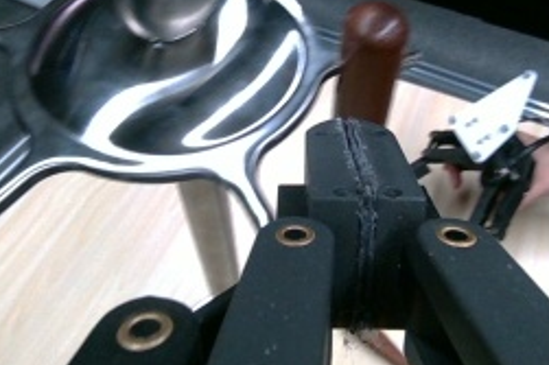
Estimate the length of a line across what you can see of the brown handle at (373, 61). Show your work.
Actual span ≈ 1.7 cm
Edge pixels: (341, 56), (399, 65)
Span in the image = sqrt((399 - 341)^2 + (65 - 56)^2) = 59 px
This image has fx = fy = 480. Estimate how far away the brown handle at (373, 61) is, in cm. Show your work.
Distance from the camera = focal length * actual span / span in the image = 480 * 1.7 / 59 = 13.8 cm
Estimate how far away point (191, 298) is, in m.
0.478
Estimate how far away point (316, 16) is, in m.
1.689
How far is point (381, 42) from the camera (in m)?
0.128
